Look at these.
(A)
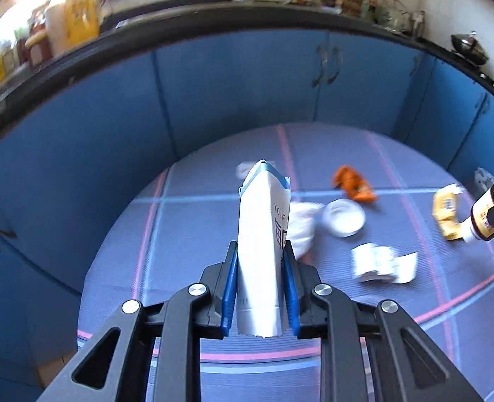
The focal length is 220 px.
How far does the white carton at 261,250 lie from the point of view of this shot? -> 9.0 centimetres
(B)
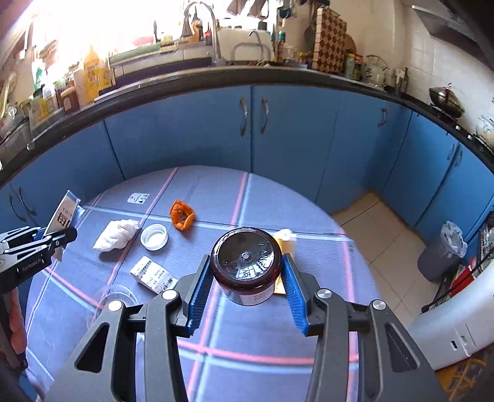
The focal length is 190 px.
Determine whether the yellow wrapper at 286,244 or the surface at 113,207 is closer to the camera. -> The yellow wrapper at 286,244
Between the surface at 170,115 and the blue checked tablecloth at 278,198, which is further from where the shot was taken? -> The surface at 170,115
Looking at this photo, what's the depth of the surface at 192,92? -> 36.3 centimetres
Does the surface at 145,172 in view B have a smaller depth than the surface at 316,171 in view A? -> Nope
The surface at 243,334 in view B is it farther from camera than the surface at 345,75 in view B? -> Nope
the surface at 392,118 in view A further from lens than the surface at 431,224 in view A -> Yep
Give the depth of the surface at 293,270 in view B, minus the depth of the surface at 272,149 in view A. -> -19.6 centimetres
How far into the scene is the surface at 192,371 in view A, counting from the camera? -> 4.3 centimetres
